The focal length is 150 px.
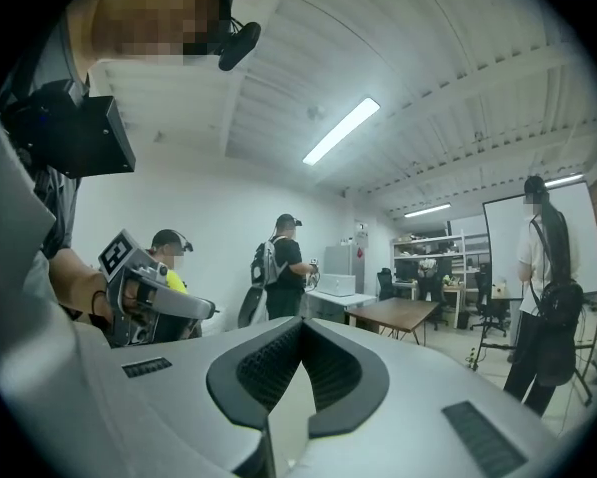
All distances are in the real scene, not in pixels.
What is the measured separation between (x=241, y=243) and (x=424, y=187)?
15.039ft

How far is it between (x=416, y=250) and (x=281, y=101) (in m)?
5.725

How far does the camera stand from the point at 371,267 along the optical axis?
12.465ft

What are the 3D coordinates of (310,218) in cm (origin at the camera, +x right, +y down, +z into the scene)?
(25.5, -44.0, 321.0)

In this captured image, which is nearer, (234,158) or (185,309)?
(185,309)

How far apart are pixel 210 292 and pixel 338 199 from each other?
343.5cm

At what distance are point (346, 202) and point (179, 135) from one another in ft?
13.048

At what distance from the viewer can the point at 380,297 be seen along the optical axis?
3715 mm

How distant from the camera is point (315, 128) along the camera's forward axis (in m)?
2.044

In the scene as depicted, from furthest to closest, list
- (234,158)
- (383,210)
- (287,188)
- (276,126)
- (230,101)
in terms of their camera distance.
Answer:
1. (383,210)
2. (287,188)
3. (234,158)
4. (276,126)
5. (230,101)

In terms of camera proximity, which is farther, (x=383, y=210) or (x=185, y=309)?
(x=383, y=210)

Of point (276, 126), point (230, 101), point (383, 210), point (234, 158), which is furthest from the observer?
point (383, 210)

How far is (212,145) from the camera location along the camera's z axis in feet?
7.622

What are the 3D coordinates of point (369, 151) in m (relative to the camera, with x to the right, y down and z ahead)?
(1.307, -1.617, 2.405)

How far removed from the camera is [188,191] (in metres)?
2.082

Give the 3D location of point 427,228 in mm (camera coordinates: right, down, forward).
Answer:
(5050, -394, 4849)

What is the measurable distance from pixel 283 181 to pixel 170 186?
206.2 centimetres

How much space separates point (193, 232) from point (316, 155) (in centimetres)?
219.0

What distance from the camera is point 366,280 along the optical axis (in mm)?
3591

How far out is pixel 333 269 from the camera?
2.965 meters

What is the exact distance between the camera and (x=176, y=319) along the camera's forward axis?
18.3cm

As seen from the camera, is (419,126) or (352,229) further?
(352,229)

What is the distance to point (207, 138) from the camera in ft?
7.271
